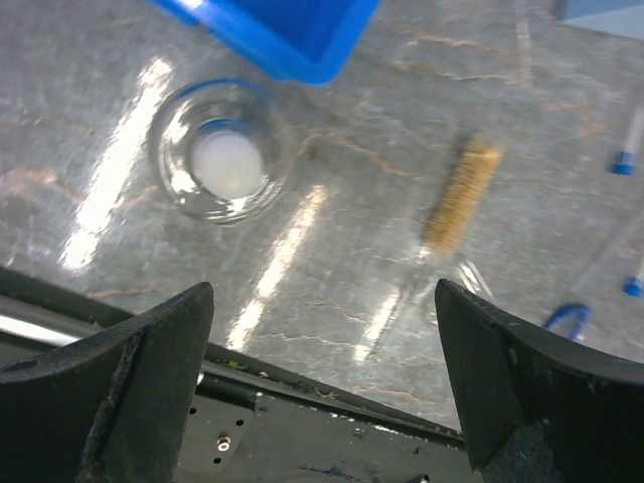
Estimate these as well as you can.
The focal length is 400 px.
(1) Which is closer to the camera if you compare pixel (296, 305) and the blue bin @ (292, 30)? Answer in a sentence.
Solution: Between pixel (296, 305) and the blue bin @ (292, 30), the one closer to the camera is the blue bin @ (292, 30).
